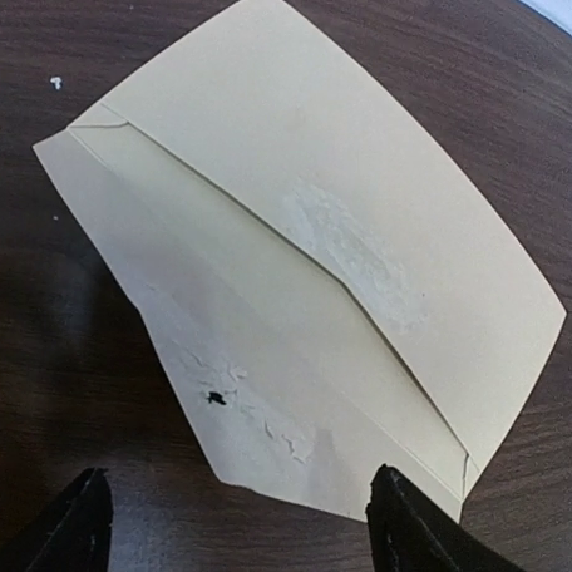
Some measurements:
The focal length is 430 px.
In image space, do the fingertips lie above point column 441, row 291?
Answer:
no
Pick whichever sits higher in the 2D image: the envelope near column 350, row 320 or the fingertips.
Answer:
the envelope near column 350, row 320
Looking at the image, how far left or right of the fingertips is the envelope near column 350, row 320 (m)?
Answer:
right by 0.041m
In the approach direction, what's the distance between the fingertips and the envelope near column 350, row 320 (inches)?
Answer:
2.7in
